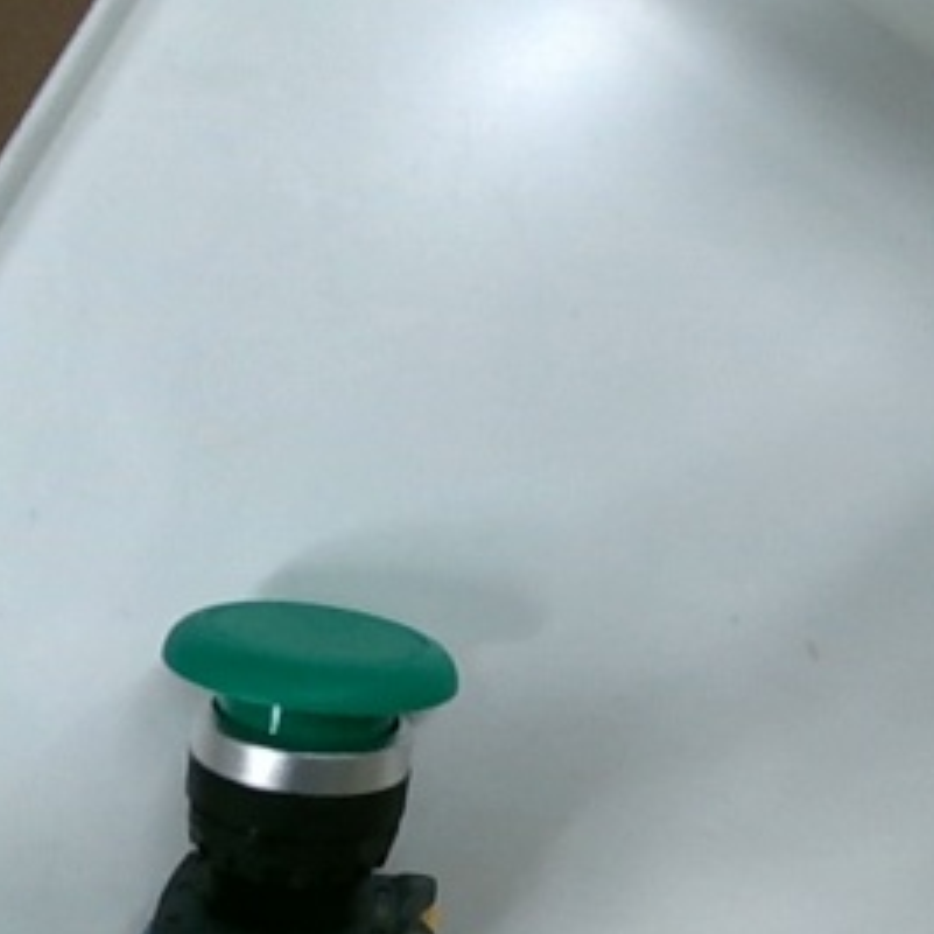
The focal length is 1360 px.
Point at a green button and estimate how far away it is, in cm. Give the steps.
Pixel: (302, 676)
Endpoints: (183, 676), (456, 676)
Size in the image = 456 - 183 = 273 px
True size ~ 3.3 cm
Depth = focal length * true size / size in the image = 1360 * 3.3 / 273 = 16.4 cm
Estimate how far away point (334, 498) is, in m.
0.20
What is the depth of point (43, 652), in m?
0.20
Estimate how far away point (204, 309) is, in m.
0.19
